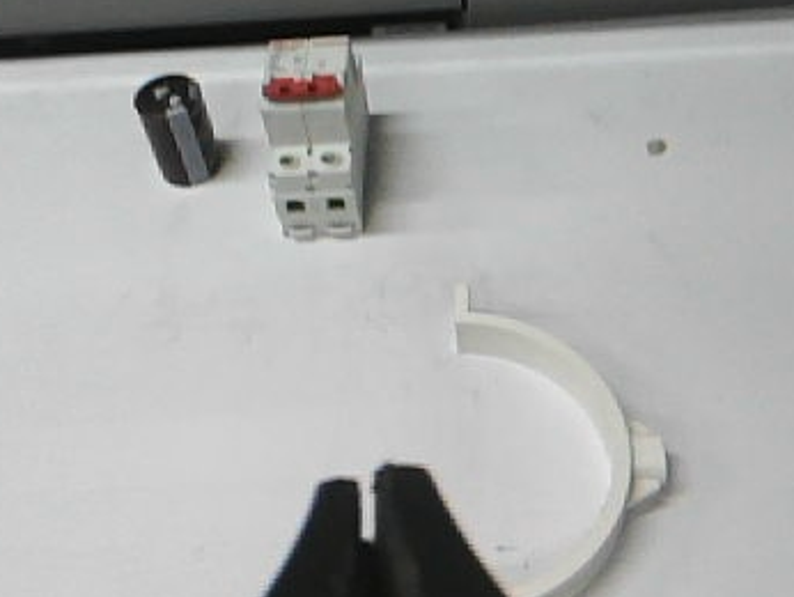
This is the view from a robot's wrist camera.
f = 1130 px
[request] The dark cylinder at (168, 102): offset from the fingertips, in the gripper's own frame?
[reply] 9.0 centimeters to the left / 4.0 centimeters down / 38.6 centimeters forward
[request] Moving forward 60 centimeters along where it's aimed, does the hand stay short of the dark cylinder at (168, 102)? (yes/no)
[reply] no
